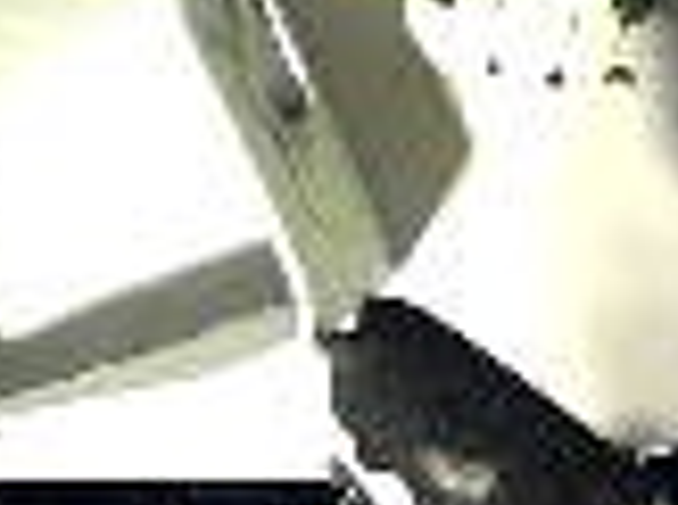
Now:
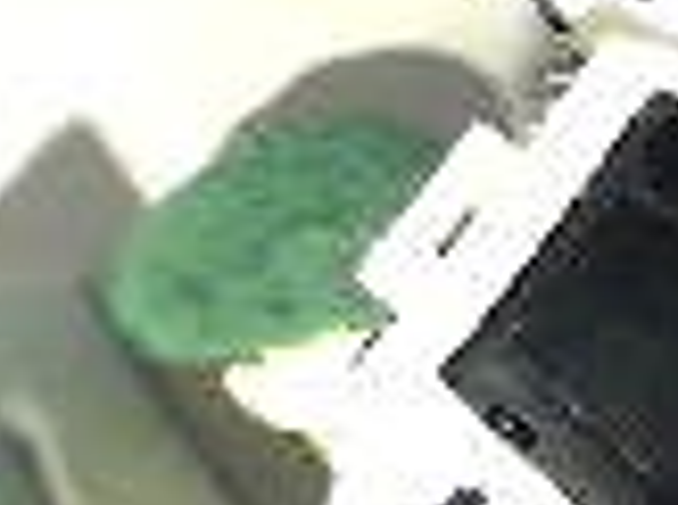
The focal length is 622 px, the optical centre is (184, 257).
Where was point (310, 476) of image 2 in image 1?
[440, 156]
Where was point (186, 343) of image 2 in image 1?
out of view
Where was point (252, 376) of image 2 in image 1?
[432, 22]
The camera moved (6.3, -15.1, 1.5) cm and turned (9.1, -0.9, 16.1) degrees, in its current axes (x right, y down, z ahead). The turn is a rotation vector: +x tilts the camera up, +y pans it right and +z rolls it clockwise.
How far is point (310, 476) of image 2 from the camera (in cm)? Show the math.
In image 1: (440, 156)
Lens distortion: too large to triangulate
Depth ~ 30.4 cm
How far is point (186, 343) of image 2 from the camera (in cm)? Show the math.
In image 1: out of view, so can't triangulate
Depth ~ 24.2 cm
